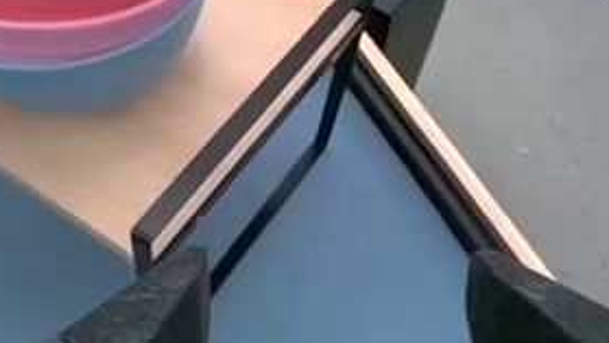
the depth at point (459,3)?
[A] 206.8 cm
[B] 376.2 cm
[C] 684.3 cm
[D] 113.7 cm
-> [A] 206.8 cm
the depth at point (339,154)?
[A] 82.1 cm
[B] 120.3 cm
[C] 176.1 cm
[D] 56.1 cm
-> [D] 56.1 cm
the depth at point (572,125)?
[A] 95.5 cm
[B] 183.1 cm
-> [B] 183.1 cm
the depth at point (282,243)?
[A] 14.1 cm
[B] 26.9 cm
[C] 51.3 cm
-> [C] 51.3 cm
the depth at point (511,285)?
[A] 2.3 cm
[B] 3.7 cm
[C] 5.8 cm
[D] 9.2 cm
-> [D] 9.2 cm
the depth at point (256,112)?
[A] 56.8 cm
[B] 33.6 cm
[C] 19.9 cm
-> [B] 33.6 cm
